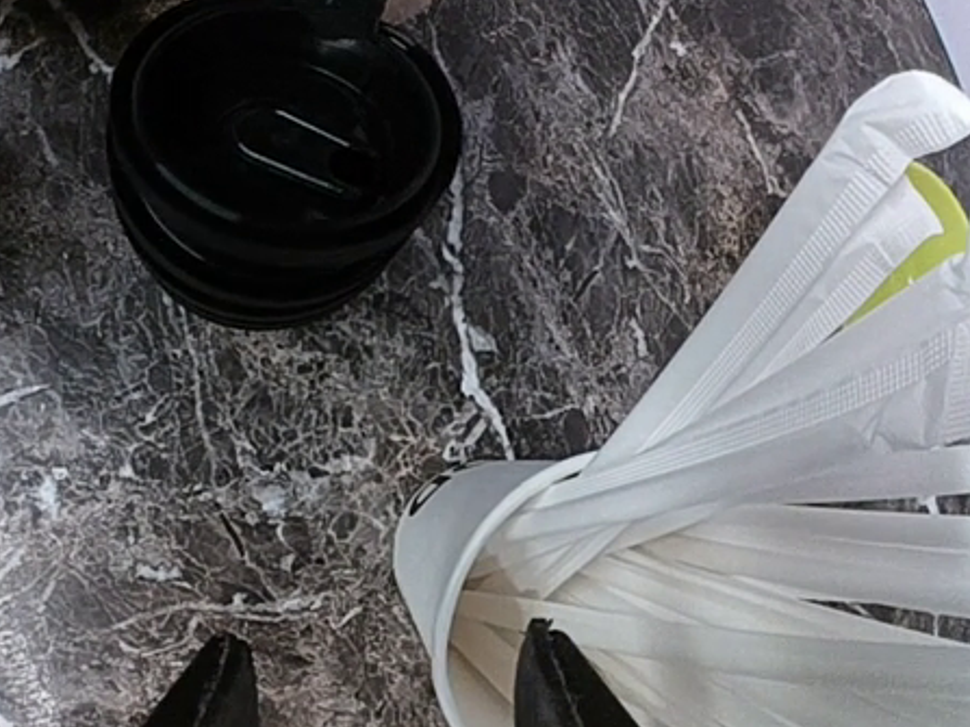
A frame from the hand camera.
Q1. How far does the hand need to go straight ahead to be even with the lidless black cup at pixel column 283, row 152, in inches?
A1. Only counting the approach direction, the lidless black cup at pixel column 283, row 152 is forward of the fingertip plane by 5.1in.

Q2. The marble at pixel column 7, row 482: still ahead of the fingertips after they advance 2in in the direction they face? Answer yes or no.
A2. Yes

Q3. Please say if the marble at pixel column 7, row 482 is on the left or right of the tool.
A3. Relative to the gripper, the marble at pixel column 7, row 482 is on the left.

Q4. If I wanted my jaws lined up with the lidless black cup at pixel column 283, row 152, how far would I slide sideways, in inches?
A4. The left/right displacement of the lidless black cup at pixel column 283, row 152 relative to the tool tip is 1.1in to the left.

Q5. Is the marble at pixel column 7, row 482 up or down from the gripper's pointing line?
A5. To aim directly at the marble at pixel column 7, row 482, the end effector must shift, in its own frame, down.

